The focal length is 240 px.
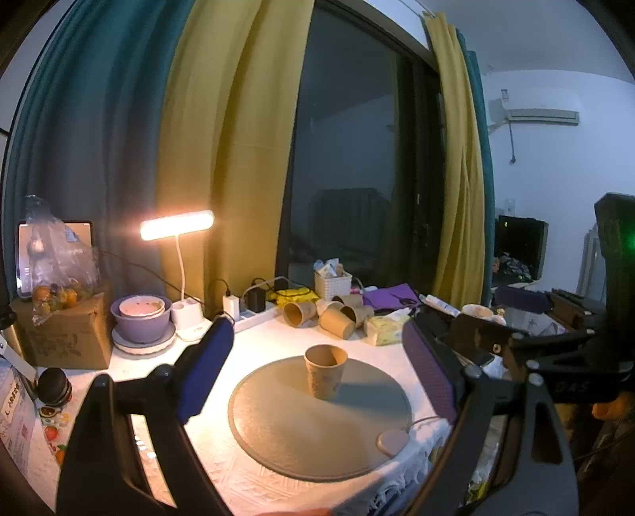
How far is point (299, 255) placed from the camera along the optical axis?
885 millimetres

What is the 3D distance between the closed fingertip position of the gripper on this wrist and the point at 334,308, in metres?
0.538

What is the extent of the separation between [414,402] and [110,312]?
0.693m

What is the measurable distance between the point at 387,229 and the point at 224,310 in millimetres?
1009

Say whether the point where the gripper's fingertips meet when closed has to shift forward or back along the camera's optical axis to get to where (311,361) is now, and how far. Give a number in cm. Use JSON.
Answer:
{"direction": "forward", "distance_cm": 27.0}

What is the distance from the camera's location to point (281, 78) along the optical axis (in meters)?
0.546

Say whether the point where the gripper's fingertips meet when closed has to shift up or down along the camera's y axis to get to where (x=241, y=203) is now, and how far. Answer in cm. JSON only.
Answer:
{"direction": "up", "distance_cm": 17.9}

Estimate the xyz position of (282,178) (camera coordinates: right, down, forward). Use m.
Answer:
(-0.096, -0.223, 0.666)

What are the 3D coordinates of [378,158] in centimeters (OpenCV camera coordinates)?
(31.8, -50.5, 116.1)

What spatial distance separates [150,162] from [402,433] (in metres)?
0.727

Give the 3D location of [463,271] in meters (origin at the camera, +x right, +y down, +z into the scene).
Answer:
(0.796, 0.081, 1.144)

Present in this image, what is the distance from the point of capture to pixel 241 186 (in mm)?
606

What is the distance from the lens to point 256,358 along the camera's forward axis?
0.503m

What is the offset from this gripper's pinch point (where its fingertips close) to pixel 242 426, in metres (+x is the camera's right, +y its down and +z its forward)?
(-0.114, 0.228, 0.168)

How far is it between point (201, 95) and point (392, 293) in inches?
33.87

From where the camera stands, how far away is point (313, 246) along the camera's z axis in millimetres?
928

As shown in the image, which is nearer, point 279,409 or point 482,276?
point 279,409

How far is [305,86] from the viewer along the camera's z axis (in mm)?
772

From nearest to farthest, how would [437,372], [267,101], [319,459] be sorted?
[437,372] < [319,459] < [267,101]

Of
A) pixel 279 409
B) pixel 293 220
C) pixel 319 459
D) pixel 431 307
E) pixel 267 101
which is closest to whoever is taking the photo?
pixel 319 459

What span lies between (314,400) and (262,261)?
1.453 ft

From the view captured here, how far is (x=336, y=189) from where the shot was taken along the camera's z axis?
971 millimetres

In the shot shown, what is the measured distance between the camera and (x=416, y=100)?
3.641ft

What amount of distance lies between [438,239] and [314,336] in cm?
94.6

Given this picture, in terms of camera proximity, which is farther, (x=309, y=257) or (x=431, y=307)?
(x=309, y=257)

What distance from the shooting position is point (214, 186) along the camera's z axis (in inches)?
23.28

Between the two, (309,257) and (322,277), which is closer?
(322,277)
